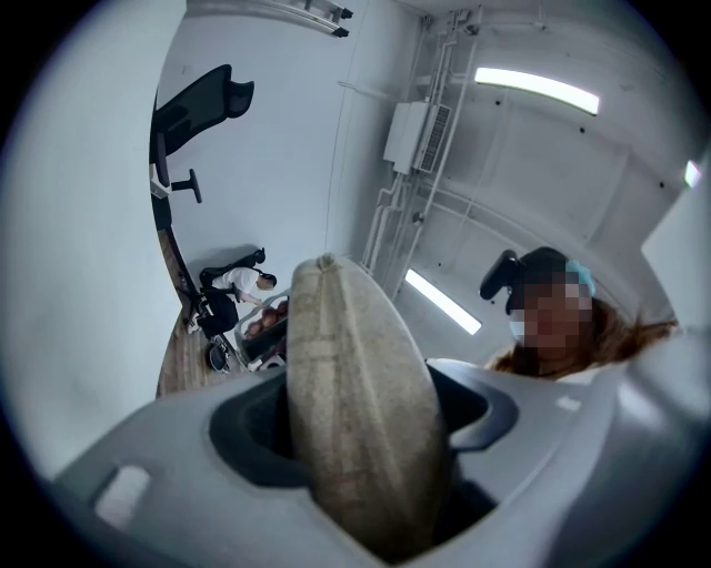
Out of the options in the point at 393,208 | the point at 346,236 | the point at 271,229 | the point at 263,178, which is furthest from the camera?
the point at 346,236

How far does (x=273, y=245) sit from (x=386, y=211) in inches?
61.47

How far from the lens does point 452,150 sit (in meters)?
1.76

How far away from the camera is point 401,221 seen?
2451 mm

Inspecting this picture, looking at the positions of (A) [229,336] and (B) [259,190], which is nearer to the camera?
(B) [259,190]

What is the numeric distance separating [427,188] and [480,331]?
2334 millimetres

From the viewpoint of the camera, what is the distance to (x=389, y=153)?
1.91 m

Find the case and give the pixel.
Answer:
(361, 399)

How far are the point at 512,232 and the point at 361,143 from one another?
7.235 ft

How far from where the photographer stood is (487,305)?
2.11 metres

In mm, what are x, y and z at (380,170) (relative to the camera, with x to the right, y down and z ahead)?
(262, -1684, 2278)

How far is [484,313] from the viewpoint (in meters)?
2.17

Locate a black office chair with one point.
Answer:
(189,122)

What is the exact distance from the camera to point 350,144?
1791mm

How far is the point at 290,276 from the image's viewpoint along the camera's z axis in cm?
246.0

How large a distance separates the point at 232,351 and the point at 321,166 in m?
3.19

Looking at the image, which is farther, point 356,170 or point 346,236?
point 346,236

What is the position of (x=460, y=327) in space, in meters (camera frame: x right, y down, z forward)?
(1.658, 0.812, 2.572)

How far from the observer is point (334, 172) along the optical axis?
192.5 cm
